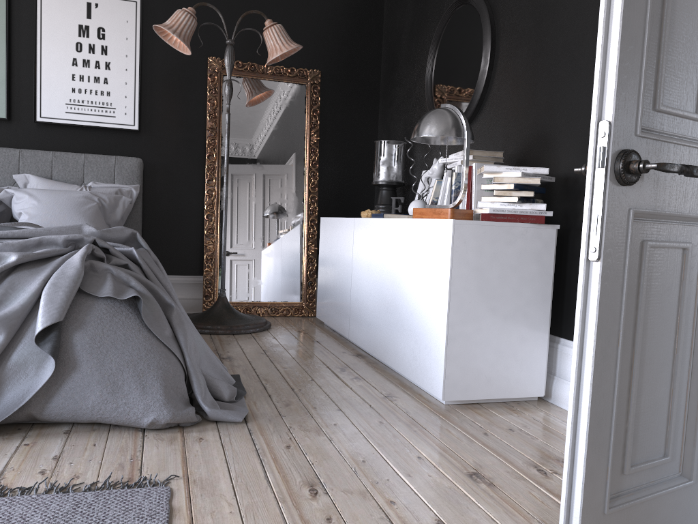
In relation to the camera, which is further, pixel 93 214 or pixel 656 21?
pixel 93 214

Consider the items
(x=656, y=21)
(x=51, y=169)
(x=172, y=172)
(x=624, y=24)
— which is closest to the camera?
(x=624, y=24)

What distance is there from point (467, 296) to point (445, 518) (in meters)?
1.23

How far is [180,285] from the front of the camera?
5229mm

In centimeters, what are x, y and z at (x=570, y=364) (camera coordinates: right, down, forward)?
(107, 43, 291)

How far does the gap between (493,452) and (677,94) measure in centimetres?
143

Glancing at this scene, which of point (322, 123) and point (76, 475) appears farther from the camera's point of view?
point (322, 123)

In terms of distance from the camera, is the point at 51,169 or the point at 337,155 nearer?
the point at 51,169

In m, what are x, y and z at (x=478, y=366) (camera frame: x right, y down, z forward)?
(0.61, 0.44, 2.85)

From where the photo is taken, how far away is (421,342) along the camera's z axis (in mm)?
3035

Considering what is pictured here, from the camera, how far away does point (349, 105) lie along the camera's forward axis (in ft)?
18.2

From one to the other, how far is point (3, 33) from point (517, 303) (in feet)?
14.3

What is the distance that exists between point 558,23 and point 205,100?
3.11 metres

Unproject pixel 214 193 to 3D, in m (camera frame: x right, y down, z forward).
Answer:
(-1.14, -0.68, 5.12)

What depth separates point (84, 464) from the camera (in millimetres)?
2012

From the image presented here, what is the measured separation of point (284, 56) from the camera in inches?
190

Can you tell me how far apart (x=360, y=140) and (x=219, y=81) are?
4.47ft

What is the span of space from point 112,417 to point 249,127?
343 cm

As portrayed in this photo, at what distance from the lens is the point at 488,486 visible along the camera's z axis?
199 centimetres

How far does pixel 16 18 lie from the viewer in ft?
15.4

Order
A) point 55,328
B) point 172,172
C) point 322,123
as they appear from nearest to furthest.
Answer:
point 55,328 < point 172,172 < point 322,123

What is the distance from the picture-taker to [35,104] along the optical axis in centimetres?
474

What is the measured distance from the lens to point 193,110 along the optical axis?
5.15 m
